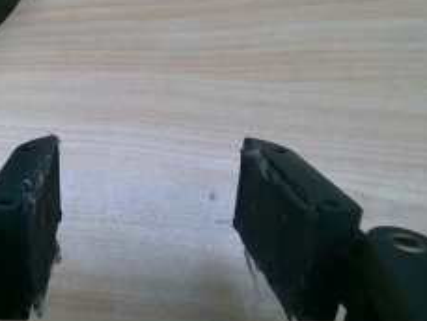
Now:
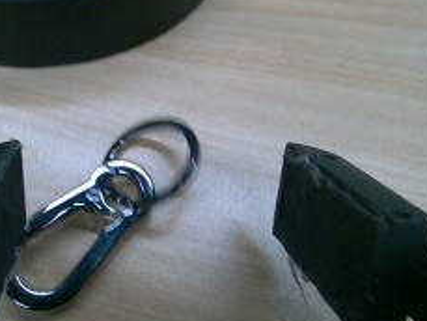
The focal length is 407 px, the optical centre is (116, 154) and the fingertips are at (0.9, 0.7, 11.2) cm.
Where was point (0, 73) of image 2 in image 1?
out of view
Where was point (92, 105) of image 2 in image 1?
out of view
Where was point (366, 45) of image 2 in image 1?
[131, 37]
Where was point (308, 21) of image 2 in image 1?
[87, 24]
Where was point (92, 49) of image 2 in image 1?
out of view
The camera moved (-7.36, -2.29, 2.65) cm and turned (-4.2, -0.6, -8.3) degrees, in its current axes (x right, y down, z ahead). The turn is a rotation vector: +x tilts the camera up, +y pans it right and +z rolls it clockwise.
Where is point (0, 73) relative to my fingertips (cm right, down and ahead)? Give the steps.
In image 1: out of view, so can't triangulate
Depth ≈ 14.2 cm
Right of the camera = (x - centre x) · depth / focal length = (0 - 116) · 14.2 / 407 = -4.0 cm
Down from the camera = (y - centre y) · depth / focal length = (73 - 154) · 14.2 / 407 = -2.8 cm
From the fingertips = (right, down, depth) - fingertips = (-4.0, -2.8, 14.2) - (0.9, 0.7, 11.2) = (-4.9, -3.5, 3.0) cm
Would the fingertips close on that exact spot? no
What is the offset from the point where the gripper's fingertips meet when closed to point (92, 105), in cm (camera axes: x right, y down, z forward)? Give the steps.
In image 1: out of view, so can't triangulate
Depth ≈ 13.5 cm
Right of the camera = (x - centre x) · depth / focal length = (92 - 116) · 13.5 / 407 = -0.8 cm
Down from the camera = (y - centre y) · depth / focal length = (105 - 154) · 13.5 / 407 = -1.6 cm
From the fingertips = (right, down, depth) - fingertips = (-0.8, -1.6, 13.5) - (0.9, 0.7, 11.2) = (-1.7, -2.3, 2.3) cm
Would the fingertips close on that exact spot? no
